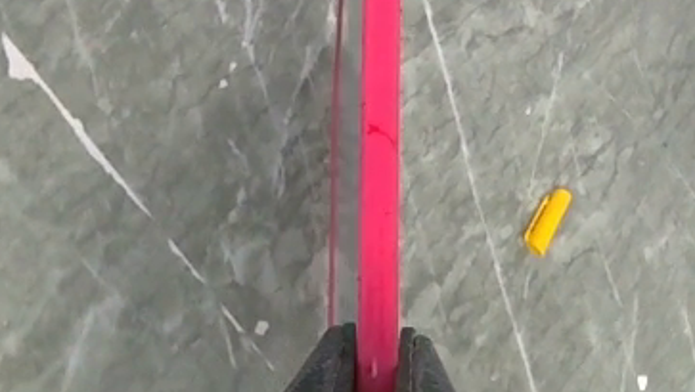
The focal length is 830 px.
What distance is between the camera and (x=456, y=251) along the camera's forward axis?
45.7 centimetres

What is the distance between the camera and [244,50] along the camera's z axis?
42.6cm

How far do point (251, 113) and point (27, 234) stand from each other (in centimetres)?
11.9

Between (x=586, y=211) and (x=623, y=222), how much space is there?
1.12 inches

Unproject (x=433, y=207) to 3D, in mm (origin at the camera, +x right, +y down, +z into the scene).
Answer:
(48, 7, 455)

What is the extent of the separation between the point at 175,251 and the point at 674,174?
0.321 m

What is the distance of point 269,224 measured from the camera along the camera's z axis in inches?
16.50

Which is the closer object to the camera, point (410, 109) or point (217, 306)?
point (217, 306)

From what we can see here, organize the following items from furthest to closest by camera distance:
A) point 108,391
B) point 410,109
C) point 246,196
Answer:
point 410,109 > point 246,196 > point 108,391

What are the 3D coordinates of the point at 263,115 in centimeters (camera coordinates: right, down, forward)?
(-4.1, -4.0, 42.5)

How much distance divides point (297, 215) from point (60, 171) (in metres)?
0.113

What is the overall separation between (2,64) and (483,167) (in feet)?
0.816

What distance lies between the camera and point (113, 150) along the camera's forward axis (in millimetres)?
396

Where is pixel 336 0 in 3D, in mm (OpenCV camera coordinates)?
(-5, -103, 449)

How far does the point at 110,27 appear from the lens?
0.403 m

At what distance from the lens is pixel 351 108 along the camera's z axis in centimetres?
44.4

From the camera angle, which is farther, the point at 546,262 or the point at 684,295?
the point at 684,295

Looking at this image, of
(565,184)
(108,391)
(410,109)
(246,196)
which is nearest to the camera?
(108,391)

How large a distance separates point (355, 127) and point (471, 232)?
0.089 meters

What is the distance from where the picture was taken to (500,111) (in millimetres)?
479

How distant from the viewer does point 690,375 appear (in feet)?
1.666

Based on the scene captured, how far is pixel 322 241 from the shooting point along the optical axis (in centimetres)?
42.6

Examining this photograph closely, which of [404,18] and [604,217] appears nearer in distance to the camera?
[404,18]
